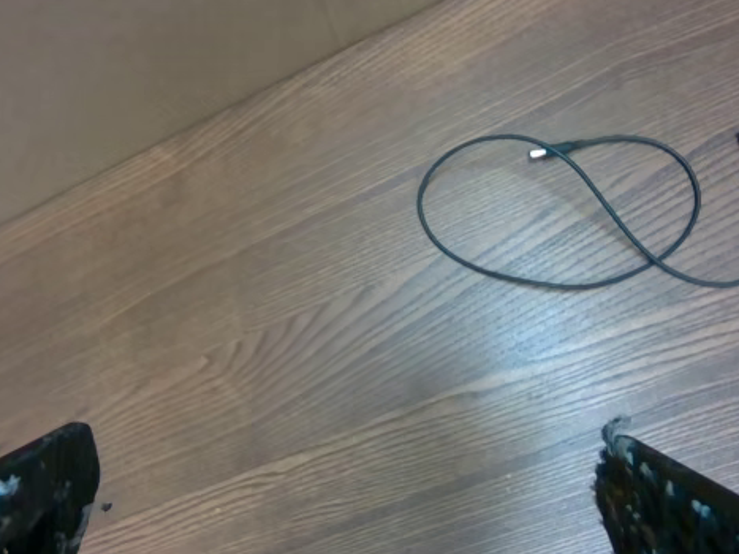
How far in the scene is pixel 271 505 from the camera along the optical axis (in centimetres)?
48.1

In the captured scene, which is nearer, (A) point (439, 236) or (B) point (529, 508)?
(B) point (529, 508)

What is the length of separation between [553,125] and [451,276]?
0.574 feet

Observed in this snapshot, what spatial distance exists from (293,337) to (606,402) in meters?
0.29

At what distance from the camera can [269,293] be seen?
524 mm

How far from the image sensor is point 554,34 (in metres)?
0.52

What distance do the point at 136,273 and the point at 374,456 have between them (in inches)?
12.84

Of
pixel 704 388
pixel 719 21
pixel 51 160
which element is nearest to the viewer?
pixel 704 388

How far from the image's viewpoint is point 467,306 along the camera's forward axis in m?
0.48

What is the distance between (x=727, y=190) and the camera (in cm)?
45.2

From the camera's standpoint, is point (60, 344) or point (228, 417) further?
point (60, 344)

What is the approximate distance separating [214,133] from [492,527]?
0.49 meters

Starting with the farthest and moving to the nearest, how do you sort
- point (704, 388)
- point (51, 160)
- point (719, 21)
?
point (51, 160) → point (719, 21) → point (704, 388)

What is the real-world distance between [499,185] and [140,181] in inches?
15.80

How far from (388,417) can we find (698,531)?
16.38 inches

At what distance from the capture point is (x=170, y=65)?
1.634 feet

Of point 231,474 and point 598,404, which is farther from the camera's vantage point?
point 231,474

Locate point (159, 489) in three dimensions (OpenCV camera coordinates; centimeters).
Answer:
(-21.2, 21.4, 50.8)

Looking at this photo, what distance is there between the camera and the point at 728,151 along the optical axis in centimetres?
45.9

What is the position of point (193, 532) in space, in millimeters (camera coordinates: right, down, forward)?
(-171, 248, 492)

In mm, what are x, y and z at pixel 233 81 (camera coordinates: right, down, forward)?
(-147, -211, 549)

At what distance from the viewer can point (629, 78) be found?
0.49 meters

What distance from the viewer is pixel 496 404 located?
0.46m
